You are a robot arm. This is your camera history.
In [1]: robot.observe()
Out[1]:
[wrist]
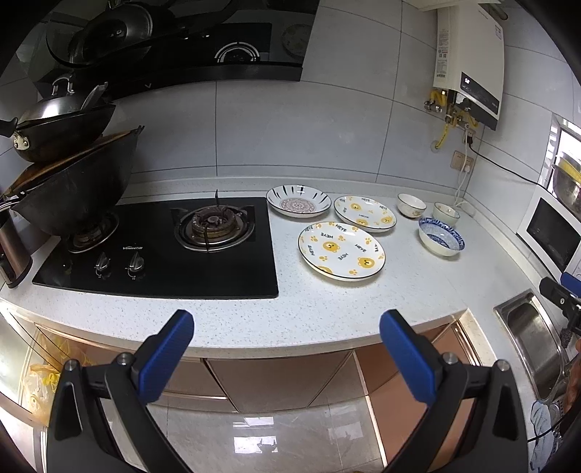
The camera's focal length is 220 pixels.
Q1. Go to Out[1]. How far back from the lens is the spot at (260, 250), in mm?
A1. 482mm

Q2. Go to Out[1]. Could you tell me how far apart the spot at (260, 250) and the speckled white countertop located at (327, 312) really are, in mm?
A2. 201mm

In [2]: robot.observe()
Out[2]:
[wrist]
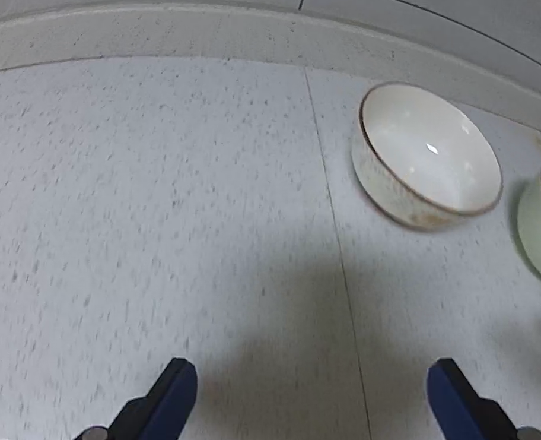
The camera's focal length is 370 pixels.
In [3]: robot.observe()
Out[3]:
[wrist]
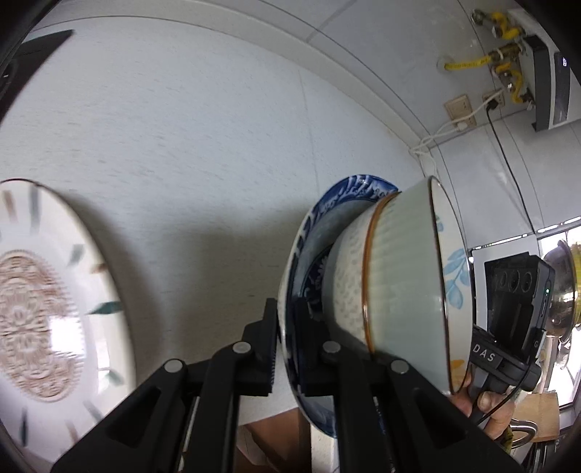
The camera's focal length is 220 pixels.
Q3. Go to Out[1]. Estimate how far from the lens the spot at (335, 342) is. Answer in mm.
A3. 330mm

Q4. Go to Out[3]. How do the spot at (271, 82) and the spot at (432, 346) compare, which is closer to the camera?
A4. the spot at (432, 346)

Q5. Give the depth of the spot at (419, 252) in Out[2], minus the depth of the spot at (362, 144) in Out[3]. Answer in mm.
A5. -143mm

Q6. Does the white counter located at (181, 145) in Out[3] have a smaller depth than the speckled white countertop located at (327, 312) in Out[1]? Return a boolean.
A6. true

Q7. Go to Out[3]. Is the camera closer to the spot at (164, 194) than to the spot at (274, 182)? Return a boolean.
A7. true

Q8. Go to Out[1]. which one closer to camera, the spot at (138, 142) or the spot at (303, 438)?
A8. the spot at (138, 142)

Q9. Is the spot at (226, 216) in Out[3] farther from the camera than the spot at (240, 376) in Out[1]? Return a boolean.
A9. false

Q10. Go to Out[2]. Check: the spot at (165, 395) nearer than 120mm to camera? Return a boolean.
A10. true

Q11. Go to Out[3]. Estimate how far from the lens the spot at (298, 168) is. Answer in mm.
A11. 264mm

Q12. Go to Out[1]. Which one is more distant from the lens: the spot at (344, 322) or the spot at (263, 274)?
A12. the spot at (263, 274)

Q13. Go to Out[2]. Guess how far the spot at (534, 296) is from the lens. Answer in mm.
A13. 244mm

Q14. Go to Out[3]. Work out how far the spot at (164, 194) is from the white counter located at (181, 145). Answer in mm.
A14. 55mm

